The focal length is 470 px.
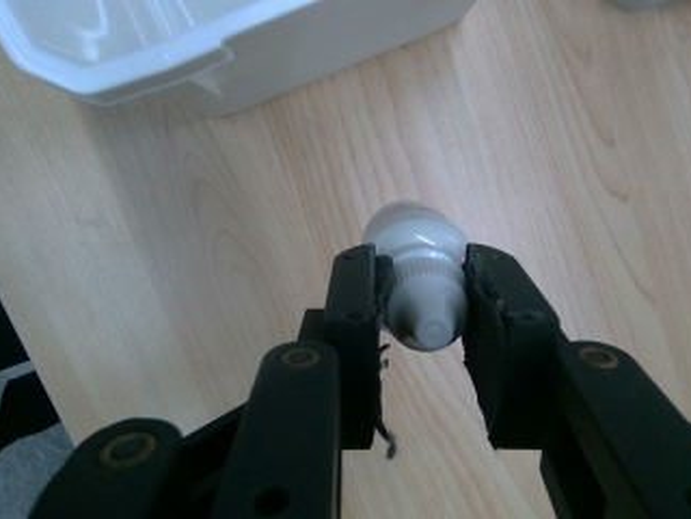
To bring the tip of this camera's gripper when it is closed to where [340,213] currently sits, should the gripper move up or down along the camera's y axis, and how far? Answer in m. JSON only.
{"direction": "up", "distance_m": 0.032}

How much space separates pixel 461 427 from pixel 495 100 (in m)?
0.190

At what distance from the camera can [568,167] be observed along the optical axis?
0.835 feet

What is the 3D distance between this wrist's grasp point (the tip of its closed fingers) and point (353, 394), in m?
0.039

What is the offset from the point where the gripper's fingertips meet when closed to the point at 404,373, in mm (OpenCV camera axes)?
(17, 60, 162)

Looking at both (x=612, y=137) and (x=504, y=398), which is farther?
(x=612, y=137)

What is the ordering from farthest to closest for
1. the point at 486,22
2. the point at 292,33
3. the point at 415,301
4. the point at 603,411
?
1. the point at 486,22
2. the point at 292,33
3. the point at 415,301
4. the point at 603,411

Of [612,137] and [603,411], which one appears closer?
[603,411]

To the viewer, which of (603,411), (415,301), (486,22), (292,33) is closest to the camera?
(603,411)

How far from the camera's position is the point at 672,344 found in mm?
269

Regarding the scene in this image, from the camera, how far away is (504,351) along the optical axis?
0.248ft

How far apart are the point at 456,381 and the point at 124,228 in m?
0.206

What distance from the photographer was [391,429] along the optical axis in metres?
0.279

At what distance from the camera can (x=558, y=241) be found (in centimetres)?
26.1

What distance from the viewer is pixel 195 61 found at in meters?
0.133

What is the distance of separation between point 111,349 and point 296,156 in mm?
150

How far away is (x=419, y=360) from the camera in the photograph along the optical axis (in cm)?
27.2

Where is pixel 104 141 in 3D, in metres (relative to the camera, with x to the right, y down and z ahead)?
(-0.126, -0.062, 0.257)

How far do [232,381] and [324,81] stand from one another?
175 millimetres

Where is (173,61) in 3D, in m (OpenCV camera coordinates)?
(-0.046, -0.053, 0.130)

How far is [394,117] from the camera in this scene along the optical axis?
25.2cm

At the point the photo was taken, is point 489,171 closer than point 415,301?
No

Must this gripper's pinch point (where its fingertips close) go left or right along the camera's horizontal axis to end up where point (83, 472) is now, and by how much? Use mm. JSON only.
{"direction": "left", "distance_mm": 48}

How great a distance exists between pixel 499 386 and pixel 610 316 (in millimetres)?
231

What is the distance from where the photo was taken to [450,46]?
0.246 metres

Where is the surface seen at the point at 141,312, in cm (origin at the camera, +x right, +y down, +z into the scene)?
(-11.3, 3.0, 27.1)

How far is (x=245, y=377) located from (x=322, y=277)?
0.241 feet
